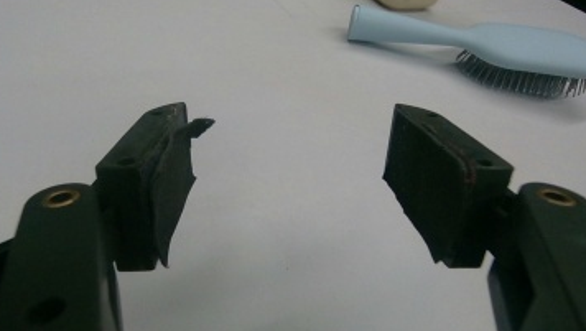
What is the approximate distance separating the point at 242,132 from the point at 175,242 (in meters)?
0.082

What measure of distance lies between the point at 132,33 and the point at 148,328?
217 millimetres

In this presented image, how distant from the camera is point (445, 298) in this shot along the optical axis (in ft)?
0.562

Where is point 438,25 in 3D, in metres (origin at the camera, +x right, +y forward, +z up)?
(0.128, 0.318, 0.124)

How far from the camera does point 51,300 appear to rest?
50 mm

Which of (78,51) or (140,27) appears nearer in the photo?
(78,51)

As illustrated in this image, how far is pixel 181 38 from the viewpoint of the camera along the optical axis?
27.0 cm

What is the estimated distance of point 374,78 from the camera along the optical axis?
0.296 meters

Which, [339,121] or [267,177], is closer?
[267,177]

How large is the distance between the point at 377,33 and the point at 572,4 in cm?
61.4

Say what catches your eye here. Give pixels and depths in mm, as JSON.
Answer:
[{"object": "brush", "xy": [489, 45], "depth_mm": 307}]

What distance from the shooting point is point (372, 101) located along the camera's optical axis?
0.890 feet

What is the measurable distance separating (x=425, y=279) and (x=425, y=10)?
1.201 feet

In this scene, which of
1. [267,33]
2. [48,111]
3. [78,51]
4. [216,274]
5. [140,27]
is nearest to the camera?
[216,274]

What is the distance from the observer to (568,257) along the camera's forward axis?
6.1 cm

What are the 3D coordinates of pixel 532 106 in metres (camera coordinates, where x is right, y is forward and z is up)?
(0.212, 0.326, 0.053)

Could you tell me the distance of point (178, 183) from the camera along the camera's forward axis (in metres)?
0.095

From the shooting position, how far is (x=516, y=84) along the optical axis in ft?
1.088
